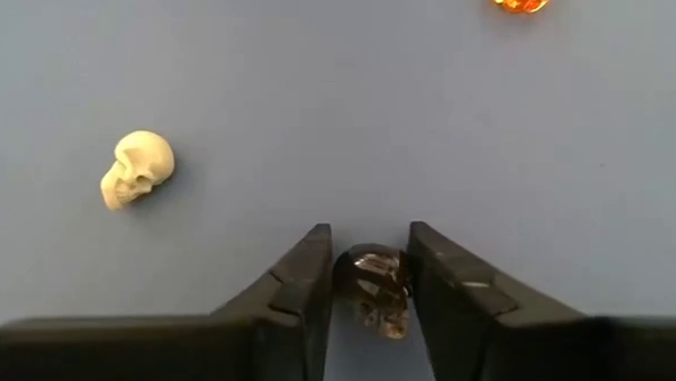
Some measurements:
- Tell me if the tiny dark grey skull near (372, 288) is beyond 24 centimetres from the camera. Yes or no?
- no
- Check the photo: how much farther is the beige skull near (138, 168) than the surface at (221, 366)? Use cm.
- Estimated 6.8 centimetres.
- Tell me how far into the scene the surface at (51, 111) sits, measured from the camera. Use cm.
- Looks like 12.1 centimetres.
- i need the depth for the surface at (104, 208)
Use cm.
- About 11.3 centimetres from the camera.
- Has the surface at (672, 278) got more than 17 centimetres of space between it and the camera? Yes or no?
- no
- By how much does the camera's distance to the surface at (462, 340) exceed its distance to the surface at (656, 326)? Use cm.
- 3.5 centimetres.
